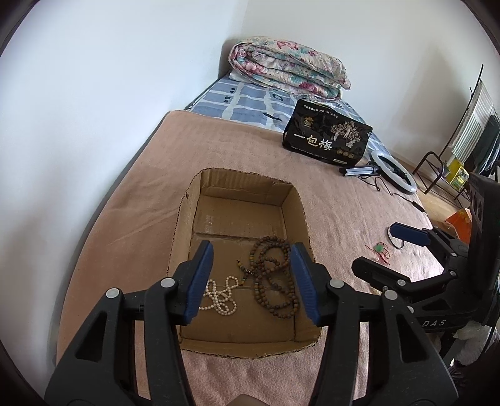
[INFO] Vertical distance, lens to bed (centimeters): 26.6
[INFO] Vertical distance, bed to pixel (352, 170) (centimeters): 2.0
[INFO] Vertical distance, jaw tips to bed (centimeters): 14.9
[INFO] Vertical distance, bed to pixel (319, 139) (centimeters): 6.1
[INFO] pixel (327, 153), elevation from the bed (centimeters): 2.9
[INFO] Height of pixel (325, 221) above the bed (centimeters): 0.0
